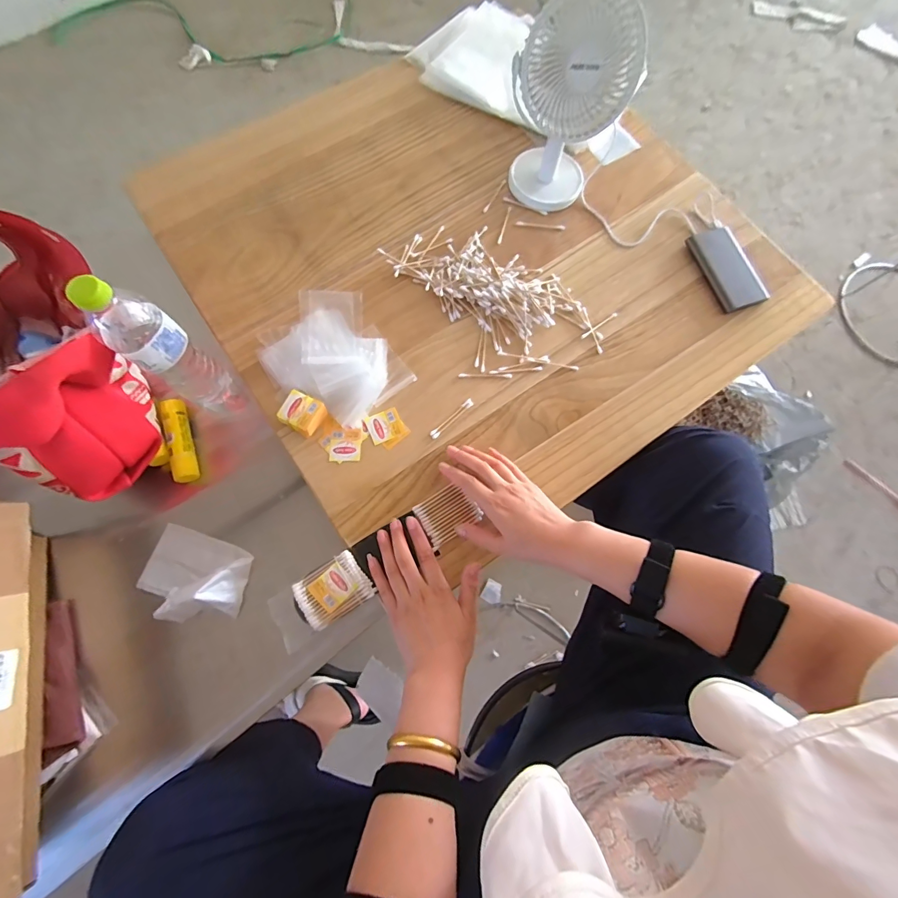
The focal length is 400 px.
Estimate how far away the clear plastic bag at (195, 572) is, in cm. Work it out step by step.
Endpoints: (145, 565), (243, 600)
True size ≈ 12.9 cm
Size in pixels = √((243 − 145)² + (600 − 565)²) = 104 px
Distance from the camera = focal length × true size ÷ size in pixels = 400 × 12.9 ÷ 104 = 49.6 cm
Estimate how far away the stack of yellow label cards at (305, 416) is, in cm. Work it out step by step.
Endpoints: (283, 401), (322, 424)
True size ≈ 5.6 cm
Size in pixels = √((322 − 283)² + (424 − 401)²) = 45 px
Distance from the camera = focal length × true size ÷ size in pixels = 400 × 5.6 ÷ 45 = 49.8 cm
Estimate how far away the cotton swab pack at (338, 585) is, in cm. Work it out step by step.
Endpoints: (299, 615), (364, 572)
True size ≈ 8.8 cm
Size in pixels = √((364 − 299)² + (615 − 572)²) = 78 px
Distance from the camera = focal length × true size ÷ size in pixels = 400 × 8.8 ÷ 78 = 45.1 cm
